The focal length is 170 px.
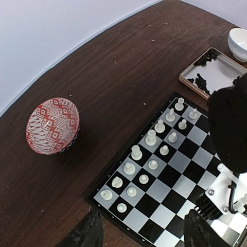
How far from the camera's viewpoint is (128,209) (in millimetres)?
265

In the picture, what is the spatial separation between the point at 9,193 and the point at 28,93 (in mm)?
265

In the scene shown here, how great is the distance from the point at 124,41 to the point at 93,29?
0.129m

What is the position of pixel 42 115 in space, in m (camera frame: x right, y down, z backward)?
(-0.172, -0.019, -0.342)

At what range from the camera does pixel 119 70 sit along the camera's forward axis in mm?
421

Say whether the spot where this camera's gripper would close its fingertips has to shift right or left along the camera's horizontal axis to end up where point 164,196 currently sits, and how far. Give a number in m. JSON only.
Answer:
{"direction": "right", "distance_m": 0.056}

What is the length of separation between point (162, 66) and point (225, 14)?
455 millimetres

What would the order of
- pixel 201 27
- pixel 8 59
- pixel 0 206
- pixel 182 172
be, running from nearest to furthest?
1. pixel 182 172
2. pixel 0 206
3. pixel 8 59
4. pixel 201 27

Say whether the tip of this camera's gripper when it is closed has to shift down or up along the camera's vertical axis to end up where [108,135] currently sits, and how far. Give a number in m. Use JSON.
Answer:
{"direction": "up", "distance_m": 0.031}

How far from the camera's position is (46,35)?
40.9 centimetres

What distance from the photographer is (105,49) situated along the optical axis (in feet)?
1.530

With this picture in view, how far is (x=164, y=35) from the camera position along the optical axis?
0.473 m

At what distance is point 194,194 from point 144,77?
0.281m

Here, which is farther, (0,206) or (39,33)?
(39,33)

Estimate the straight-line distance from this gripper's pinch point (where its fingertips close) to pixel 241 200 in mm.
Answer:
120

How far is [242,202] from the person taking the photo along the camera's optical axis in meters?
0.134

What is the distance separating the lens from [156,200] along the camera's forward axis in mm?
265

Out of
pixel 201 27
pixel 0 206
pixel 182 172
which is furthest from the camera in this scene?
pixel 201 27

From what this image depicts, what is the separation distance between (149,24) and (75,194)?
1.767 feet

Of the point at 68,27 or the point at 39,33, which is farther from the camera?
the point at 68,27

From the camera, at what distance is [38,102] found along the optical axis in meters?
0.411

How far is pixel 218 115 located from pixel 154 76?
0.314m

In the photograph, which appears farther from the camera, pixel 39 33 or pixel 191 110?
pixel 39 33

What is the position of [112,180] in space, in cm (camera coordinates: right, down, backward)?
(-1.9, 9.0, -26.4)

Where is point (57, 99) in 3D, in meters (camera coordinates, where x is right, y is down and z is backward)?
(-0.133, -0.049, -0.333)

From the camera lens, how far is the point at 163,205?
0.259 m

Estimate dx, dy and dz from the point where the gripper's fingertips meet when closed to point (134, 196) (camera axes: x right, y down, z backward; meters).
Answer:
(0.006, 0.066, -0.182)
